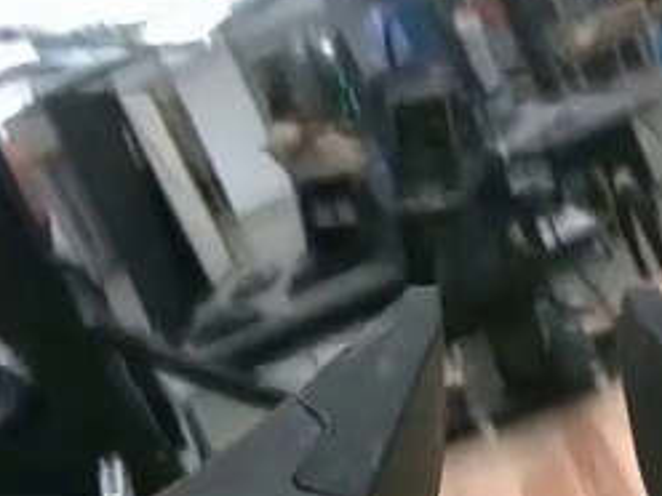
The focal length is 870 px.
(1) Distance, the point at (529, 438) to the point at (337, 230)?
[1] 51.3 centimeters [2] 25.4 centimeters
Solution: 2
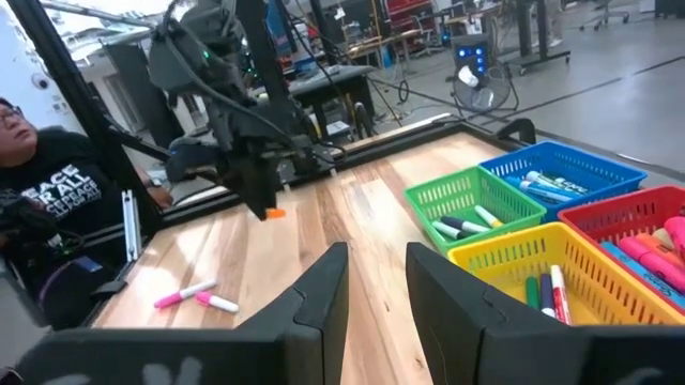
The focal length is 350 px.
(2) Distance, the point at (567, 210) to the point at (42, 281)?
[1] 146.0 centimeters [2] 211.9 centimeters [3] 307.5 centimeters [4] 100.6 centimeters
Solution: 4
